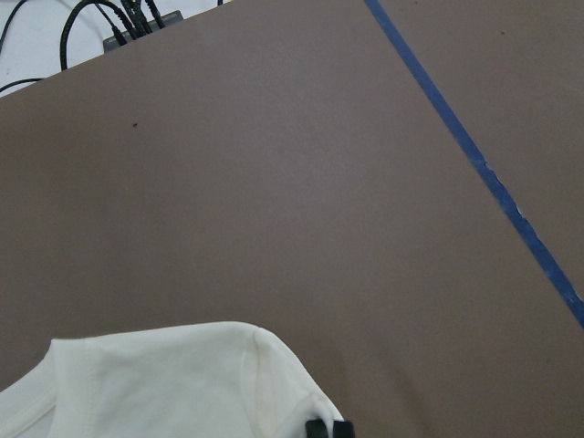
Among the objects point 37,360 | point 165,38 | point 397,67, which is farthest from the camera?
point 165,38

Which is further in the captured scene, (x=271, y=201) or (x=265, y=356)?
(x=271, y=201)

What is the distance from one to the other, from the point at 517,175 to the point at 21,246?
1.160 ft

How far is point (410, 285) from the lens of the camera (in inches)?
10.67

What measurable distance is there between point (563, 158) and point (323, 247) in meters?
0.177

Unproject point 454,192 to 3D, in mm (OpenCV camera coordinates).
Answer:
(111, -18, 289)

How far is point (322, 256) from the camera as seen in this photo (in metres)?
0.282

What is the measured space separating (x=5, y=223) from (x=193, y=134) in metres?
0.152

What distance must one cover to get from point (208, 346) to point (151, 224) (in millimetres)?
97

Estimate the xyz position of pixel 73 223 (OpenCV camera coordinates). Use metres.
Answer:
(-0.159, 0.004, 0.306)

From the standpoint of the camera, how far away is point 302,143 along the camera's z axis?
1.024 feet

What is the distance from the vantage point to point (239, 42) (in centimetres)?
34.8

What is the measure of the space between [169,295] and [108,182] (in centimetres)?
10.1

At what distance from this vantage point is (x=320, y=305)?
272mm

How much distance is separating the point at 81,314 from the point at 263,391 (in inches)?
5.34

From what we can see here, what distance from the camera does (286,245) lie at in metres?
0.287

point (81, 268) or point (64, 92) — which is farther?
point (64, 92)

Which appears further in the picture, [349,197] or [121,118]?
[121,118]

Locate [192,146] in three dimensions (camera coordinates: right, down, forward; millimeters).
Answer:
(-76, -54, 319)

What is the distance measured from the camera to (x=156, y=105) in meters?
0.334

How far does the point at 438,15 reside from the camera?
0.341 metres

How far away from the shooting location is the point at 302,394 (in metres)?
0.203

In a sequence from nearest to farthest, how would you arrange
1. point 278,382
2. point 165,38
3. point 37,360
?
1. point 278,382
2. point 37,360
3. point 165,38
